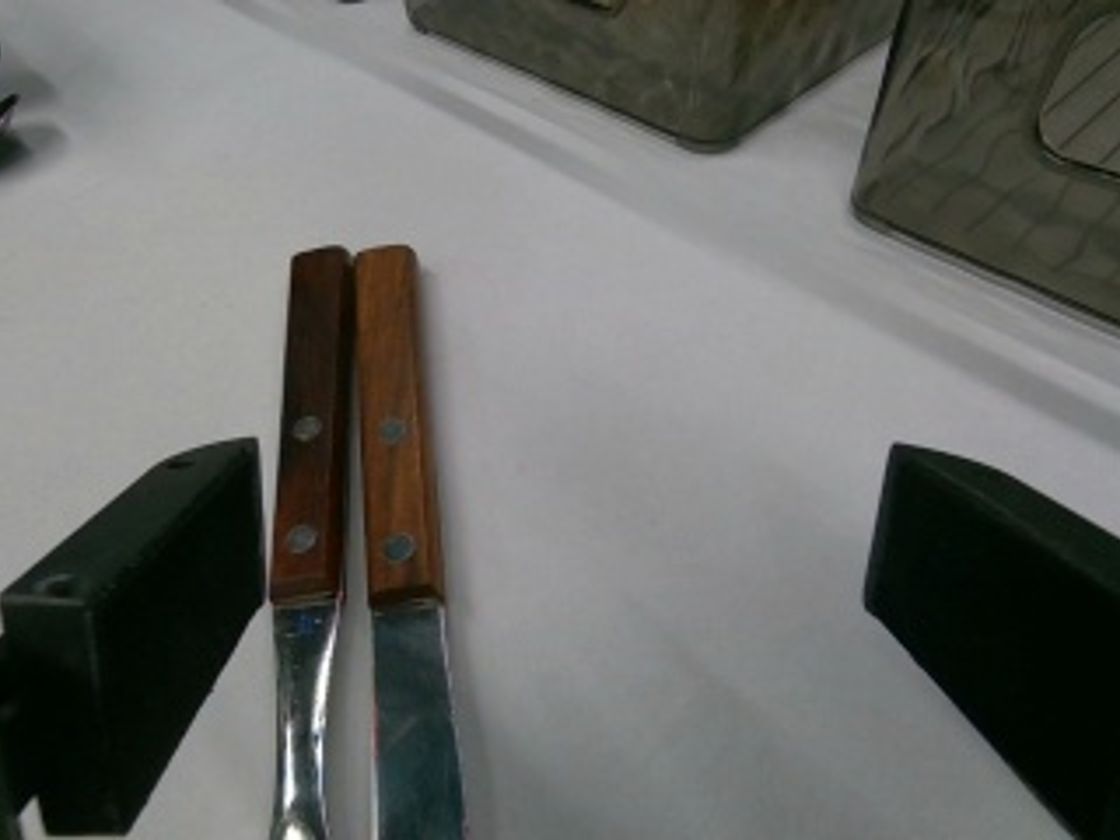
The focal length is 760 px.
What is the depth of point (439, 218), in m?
0.213
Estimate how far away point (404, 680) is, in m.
0.127
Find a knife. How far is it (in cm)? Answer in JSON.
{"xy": [414, 757], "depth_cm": 11.9}
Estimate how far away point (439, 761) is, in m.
0.118
